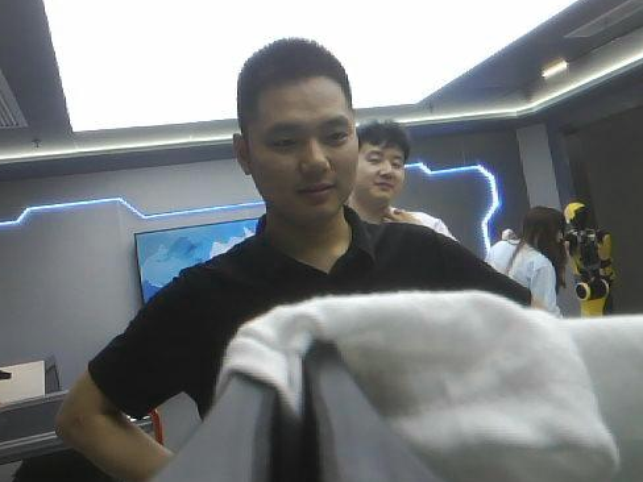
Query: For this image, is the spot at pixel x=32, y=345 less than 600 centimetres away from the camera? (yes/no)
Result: Yes.
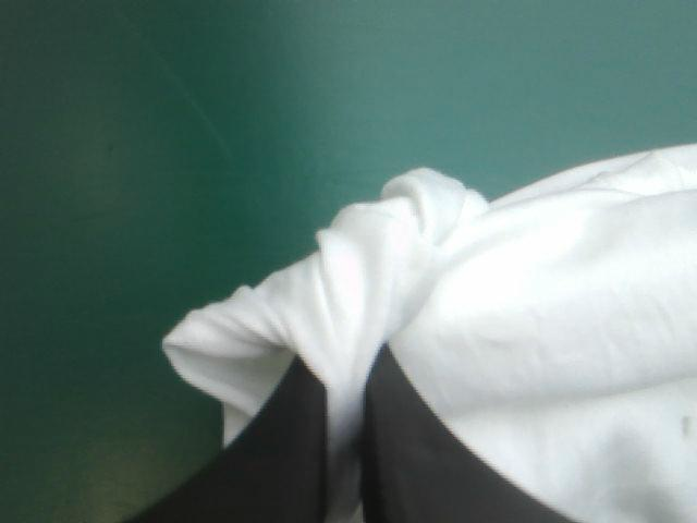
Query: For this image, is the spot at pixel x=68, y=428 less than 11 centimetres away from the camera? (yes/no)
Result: No.
